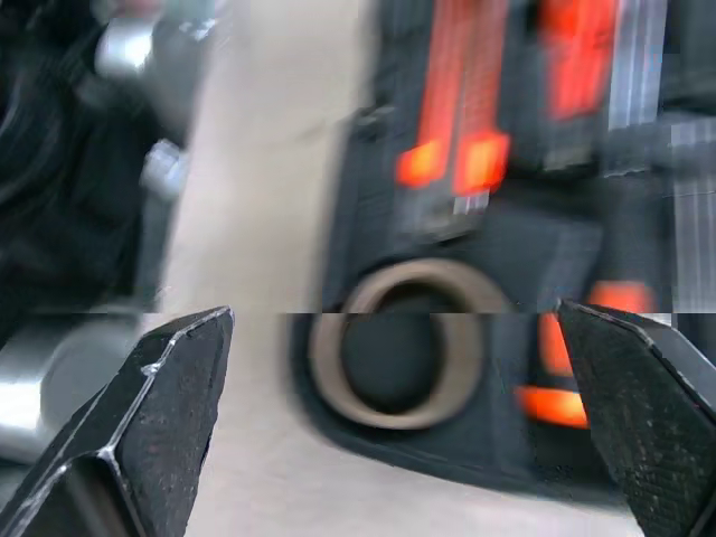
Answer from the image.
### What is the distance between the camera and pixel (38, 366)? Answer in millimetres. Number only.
291

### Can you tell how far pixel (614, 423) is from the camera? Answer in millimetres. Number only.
79

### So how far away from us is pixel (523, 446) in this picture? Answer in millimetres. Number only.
122

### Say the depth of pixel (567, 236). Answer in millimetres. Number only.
142

